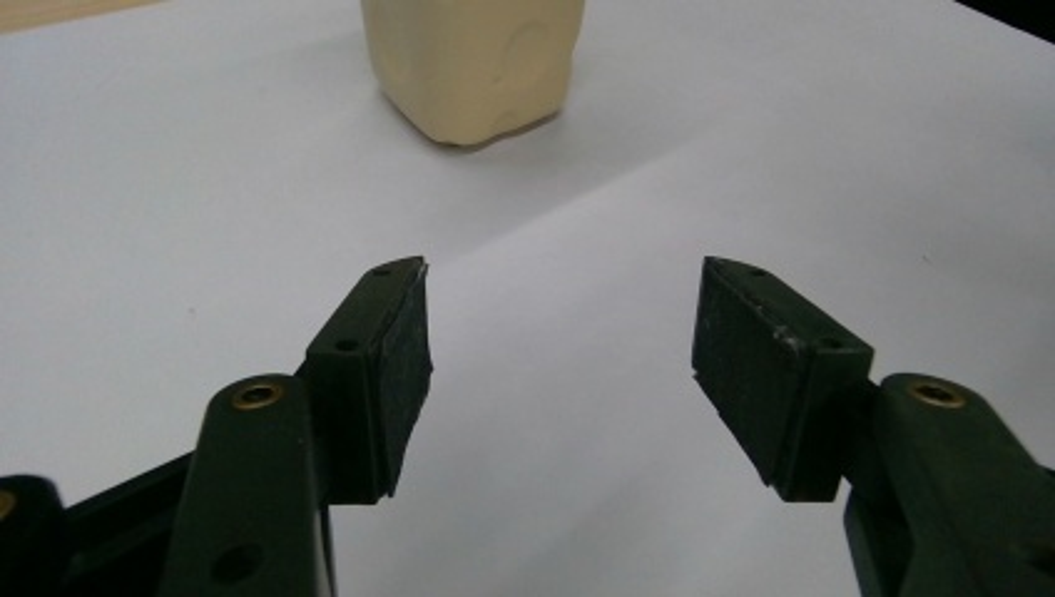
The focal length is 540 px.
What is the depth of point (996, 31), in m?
0.391
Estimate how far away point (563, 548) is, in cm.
16.2
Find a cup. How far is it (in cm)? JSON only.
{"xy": [474, 63], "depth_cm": 22.1}
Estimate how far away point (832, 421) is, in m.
0.079
